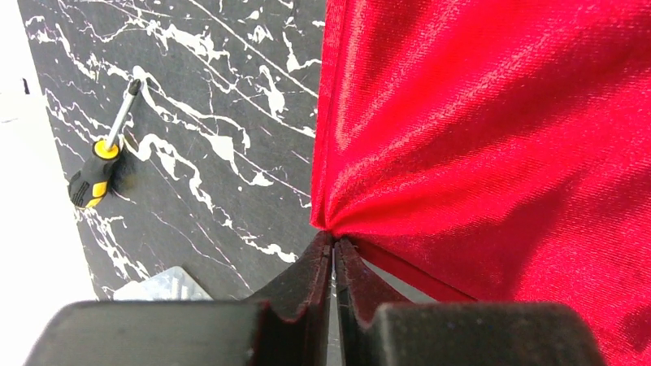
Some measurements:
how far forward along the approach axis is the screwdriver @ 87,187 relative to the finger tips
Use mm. 95 millimetres
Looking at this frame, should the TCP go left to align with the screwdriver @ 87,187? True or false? True
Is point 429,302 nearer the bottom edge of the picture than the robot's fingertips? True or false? True
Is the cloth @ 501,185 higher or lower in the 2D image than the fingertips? Higher
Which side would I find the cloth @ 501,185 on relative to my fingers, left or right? Right
